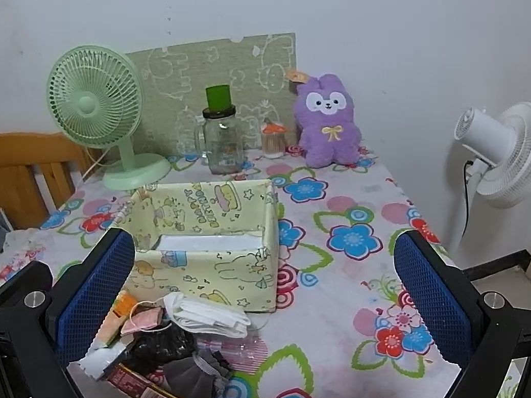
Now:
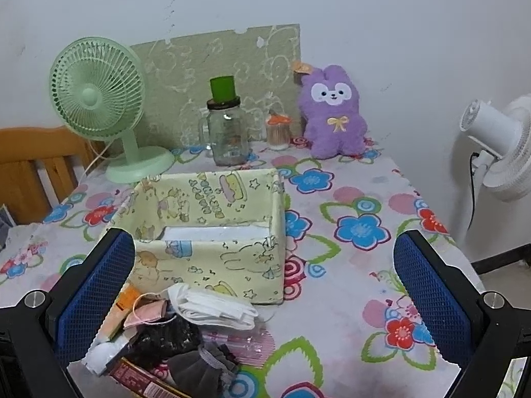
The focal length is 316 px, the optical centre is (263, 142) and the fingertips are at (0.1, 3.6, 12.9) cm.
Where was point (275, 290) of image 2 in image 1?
[268, 298]
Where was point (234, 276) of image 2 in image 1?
[228, 285]
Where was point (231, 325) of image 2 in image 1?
[225, 333]
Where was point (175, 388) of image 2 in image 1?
[170, 393]
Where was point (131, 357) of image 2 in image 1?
[128, 363]
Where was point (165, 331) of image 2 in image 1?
[160, 338]
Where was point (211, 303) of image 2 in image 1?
[205, 312]
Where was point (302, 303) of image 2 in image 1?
[294, 312]
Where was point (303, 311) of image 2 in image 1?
[295, 319]
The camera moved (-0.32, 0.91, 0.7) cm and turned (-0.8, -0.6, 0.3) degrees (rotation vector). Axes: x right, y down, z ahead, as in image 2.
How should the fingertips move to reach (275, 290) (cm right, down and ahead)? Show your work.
Same point in image 1: (268, 298)
Lens distortion: too large to triangulate
Depth by eye ~ 30.4 cm
Right of the camera ~ 1.2 cm
Down from the camera ~ 15.4 cm
Offset = (right, down, depth) - fingertips = (1.2, 15.4, 30.4) - (0.1, 3.6, 12.9) = (1.1, 11.8, 17.5) cm
Between the fingers? no
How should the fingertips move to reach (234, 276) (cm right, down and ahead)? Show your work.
Same point in image 1: (228, 285)
Lens distortion: too large to triangulate
Depth by eye ~ 29.9 cm
Right of the camera ~ -2.9 cm
Down from the camera ~ 13.6 cm
Offset = (right, down, depth) - fingertips = (-2.9, 13.6, 29.9) - (0.1, 3.6, 12.9) = (-3.0, 10.0, 17.0) cm
Between the fingers? no
